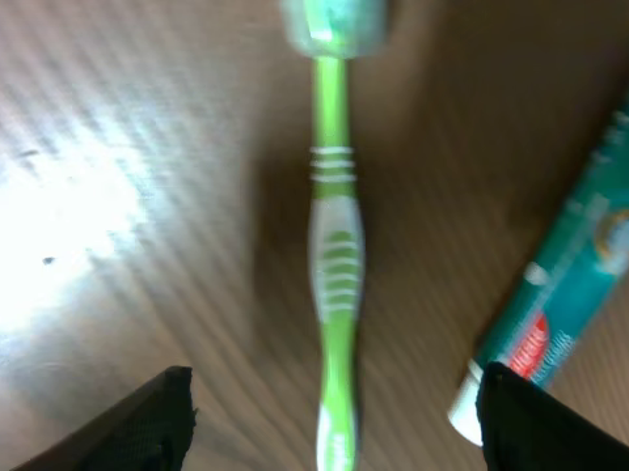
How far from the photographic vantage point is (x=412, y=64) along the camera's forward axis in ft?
0.36

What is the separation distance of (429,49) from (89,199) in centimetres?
9.9

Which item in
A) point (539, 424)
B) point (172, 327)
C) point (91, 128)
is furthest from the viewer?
point (172, 327)

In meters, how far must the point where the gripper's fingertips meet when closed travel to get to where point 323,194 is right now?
0.05

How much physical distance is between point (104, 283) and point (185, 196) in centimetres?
3.6

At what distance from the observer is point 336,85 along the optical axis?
110mm

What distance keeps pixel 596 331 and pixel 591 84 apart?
8.7 cm

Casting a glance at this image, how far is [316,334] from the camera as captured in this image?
138 millimetres

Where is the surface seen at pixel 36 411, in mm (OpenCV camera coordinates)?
(-90, 57, 139)

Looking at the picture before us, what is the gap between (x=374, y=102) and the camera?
0.373ft

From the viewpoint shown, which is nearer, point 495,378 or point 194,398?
point 495,378

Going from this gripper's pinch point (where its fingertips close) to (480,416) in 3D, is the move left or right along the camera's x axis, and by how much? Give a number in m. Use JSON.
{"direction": "right", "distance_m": 0.030}

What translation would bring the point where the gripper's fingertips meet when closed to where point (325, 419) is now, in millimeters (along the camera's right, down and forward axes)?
(2, 30, 51)

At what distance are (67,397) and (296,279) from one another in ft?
0.28

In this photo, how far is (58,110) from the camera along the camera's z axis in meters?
0.11

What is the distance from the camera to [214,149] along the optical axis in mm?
114

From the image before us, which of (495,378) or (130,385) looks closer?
(495,378)

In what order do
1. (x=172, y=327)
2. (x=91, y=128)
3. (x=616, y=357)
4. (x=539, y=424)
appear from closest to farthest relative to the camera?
(x=539, y=424) < (x=91, y=128) < (x=172, y=327) < (x=616, y=357)

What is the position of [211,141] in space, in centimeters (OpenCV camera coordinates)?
(-2.7, -2.5, 11.4)

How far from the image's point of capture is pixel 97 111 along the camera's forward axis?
109mm

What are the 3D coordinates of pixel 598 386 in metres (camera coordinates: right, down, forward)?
(0.109, 0.058, 0.158)

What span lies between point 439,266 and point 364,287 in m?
0.02

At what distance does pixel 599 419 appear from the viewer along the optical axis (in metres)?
0.17

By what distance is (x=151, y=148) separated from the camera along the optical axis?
0.371 feet

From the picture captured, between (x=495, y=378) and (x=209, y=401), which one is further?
(x=209, y=401)

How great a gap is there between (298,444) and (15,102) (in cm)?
13.7

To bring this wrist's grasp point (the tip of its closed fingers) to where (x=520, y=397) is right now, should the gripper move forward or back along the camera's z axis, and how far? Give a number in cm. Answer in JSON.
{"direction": "back", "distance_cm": 2.2}
